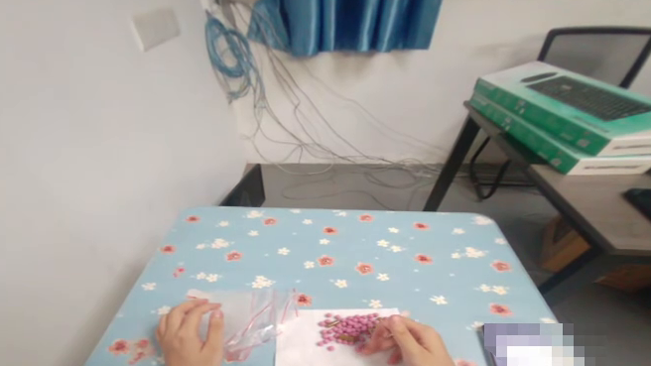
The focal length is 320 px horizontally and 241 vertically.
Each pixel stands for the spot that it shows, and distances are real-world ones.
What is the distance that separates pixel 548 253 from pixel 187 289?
1.480 metres

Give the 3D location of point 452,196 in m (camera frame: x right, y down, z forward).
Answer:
(0.758, 0.122, 2.044)

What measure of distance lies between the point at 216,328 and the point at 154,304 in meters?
0.157

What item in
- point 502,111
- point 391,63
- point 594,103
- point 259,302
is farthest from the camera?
point 391,63

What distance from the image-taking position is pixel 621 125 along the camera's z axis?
2.222 ft

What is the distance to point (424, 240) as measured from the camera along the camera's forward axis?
21.83 inches

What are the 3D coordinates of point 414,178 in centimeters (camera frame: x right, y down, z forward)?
(53.2, -1.5, 207.7)

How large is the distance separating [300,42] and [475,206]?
1352mm

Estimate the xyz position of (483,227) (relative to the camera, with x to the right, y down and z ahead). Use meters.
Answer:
(0.284, 0.110, 0.595)

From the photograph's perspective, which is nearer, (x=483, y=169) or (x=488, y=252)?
(x=488, y=252)

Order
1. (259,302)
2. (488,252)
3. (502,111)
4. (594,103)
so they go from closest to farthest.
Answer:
1. (259,302)
2. (488,252)
3. (594,103)
4. (502,111)

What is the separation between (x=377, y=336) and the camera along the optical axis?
32.0 centimetres

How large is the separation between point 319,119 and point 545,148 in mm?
1477

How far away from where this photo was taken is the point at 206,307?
33.7 cm

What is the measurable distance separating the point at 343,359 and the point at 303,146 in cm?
194.0

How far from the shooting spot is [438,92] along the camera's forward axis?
6.648 ft

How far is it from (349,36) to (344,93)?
347mm

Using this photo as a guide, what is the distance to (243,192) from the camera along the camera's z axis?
52.57 inches

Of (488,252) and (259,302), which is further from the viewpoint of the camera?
(488,252)

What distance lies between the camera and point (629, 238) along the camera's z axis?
48.3cm

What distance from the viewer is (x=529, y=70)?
39.31 inches

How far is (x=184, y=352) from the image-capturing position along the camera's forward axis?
0.889ft
